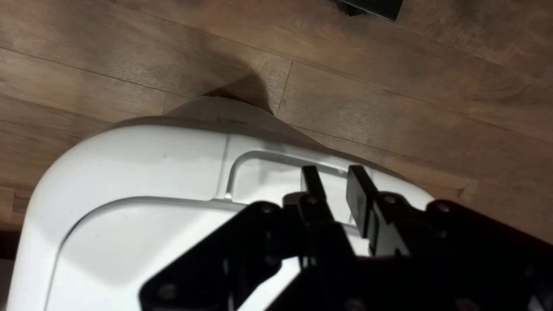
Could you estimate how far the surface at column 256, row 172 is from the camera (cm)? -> The camera is 18.9 cm from the surface at column 256, row 172.
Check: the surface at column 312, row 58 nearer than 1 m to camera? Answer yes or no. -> Yes
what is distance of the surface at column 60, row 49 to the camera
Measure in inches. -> 25.9 in or so.
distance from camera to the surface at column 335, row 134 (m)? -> Estimated at 0.800 m.
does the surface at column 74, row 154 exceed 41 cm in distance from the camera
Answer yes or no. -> No
